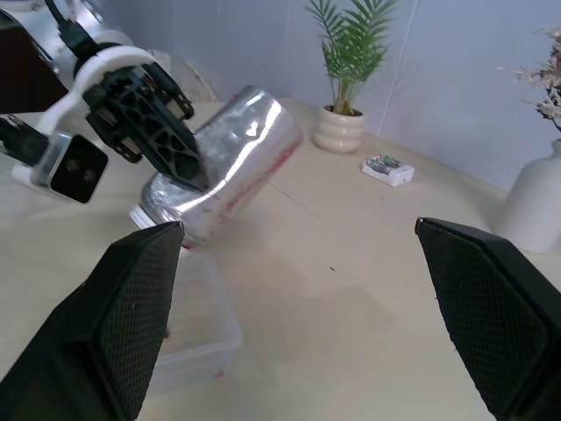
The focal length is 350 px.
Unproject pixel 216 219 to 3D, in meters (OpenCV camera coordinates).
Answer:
(-0.037, 0.008, 0.216)

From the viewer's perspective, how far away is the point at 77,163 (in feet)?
0.746

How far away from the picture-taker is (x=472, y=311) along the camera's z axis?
74 mm

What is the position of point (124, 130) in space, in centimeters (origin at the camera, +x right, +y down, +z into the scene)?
(-9.4, -4.8, 21.5)

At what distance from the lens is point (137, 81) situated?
20.9 centimetres

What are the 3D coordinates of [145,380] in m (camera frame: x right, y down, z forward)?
(-0.027, 0.036, 0.072)

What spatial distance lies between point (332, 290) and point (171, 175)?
0.691 feet

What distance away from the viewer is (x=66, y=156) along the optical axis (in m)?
0.218

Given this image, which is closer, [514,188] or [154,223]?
[154,223]

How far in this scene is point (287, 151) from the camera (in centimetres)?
23.0

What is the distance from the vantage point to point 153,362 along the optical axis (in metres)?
0.077

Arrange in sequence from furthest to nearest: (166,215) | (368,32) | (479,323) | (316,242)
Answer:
(368,32) > (316,242) > (166,215) > (479,323)

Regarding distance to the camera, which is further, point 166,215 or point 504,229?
point 504,229

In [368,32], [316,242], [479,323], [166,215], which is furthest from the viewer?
[368,32]

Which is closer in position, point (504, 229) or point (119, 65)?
point (119, 65)

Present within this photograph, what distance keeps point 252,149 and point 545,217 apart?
1.384ft

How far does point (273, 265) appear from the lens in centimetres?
36.8

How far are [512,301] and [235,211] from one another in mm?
176

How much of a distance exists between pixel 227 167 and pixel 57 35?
147 mm

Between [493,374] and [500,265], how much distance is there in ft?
0.072

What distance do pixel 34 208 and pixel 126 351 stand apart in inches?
16.31

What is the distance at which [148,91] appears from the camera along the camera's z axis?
0.208 m

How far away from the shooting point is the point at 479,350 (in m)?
0.072
